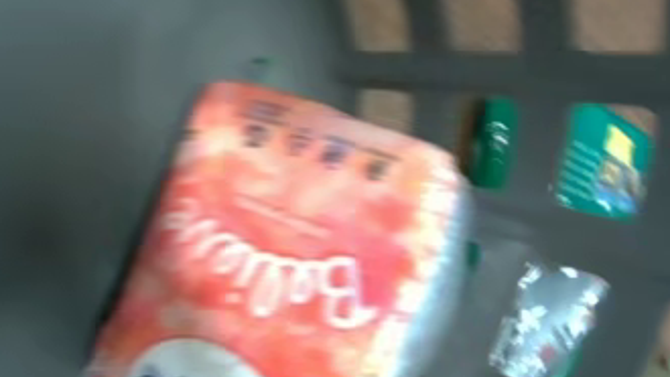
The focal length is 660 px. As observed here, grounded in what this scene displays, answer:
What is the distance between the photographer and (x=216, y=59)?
135 millimetres

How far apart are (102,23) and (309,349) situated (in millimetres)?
69

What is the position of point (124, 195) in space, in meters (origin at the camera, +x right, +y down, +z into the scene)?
(-0.042, 0.001, 0.127)

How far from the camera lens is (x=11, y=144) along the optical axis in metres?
0.11

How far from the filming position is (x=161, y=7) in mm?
124

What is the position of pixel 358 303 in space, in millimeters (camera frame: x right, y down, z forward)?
(4, 19, 110)

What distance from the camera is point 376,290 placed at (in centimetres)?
11.0

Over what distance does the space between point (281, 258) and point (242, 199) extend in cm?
1.3

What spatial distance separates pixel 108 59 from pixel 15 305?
0.05 m

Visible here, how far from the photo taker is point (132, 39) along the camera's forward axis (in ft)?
0.40

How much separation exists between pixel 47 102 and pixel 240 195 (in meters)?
0.04

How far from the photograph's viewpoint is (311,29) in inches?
5.71

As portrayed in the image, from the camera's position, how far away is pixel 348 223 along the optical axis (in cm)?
11.3

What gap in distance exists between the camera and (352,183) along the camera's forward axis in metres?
0.11

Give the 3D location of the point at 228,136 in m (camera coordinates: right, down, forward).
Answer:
(-0.020, -0.010, 0.121)

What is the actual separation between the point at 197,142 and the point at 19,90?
1.31 inches

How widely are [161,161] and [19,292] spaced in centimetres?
3.8

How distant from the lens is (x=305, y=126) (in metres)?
0.12
